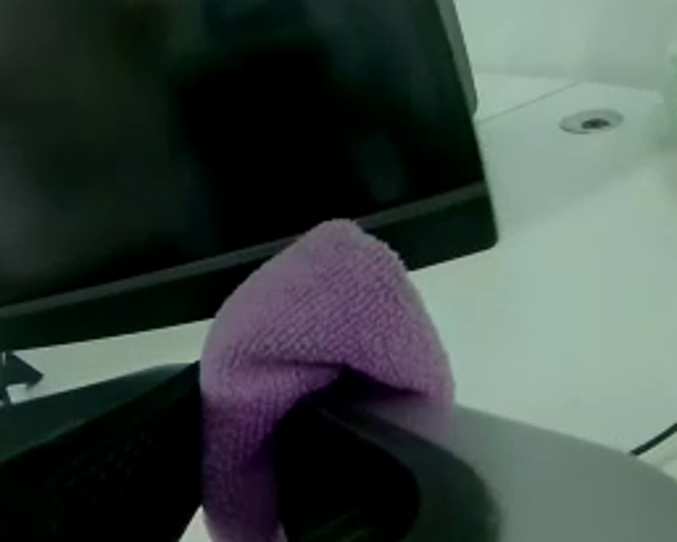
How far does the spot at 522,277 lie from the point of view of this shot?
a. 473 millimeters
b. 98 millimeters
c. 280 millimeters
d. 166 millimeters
c.

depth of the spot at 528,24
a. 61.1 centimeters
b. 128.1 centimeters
a.

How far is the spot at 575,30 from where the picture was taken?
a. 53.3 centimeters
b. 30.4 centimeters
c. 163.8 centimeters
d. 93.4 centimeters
a.

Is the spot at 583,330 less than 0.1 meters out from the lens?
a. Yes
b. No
b.

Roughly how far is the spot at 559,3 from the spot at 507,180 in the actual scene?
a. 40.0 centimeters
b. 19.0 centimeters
a.

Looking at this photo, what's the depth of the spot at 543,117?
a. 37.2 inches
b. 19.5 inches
b.

